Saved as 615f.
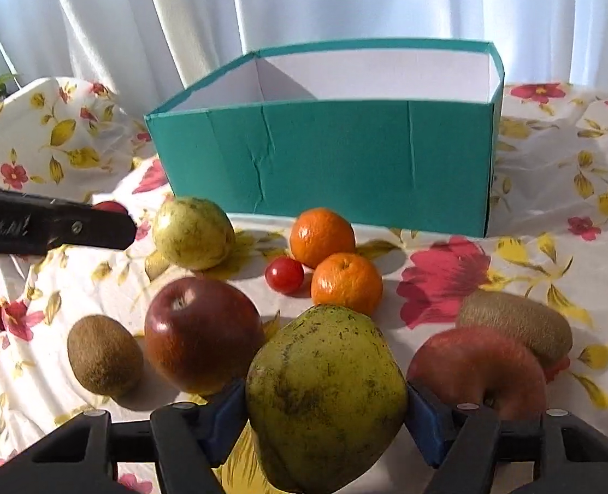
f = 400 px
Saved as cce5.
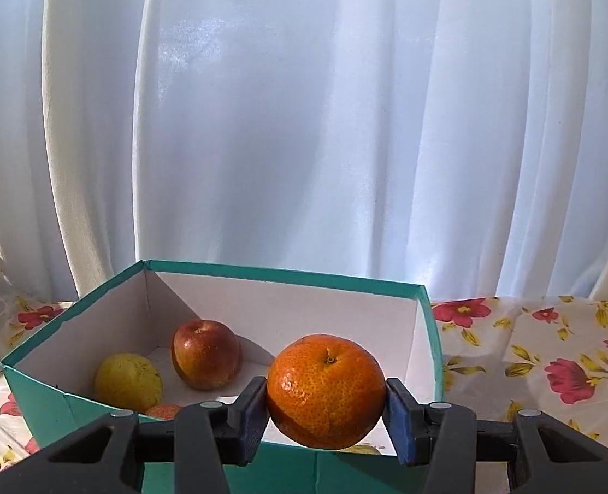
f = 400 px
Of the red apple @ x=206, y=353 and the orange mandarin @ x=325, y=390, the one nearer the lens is the orange mandarin.
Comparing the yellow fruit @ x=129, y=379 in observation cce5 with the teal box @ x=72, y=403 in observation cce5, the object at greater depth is the yellow fruit.
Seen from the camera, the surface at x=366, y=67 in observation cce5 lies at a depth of 437 millimetres.
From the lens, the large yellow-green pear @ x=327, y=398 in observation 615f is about 102 millimetres away.
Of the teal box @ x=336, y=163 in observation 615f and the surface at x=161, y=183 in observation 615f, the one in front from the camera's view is the teal box @ x=336, y=163 in observation 615f.
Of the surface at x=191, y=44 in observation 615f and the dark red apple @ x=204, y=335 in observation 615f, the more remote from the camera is the surface at x=191, y=44 in observation 615f.
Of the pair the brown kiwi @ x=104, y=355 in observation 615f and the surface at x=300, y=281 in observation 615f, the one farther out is the surface at x=300, y=281 in observation 615f.
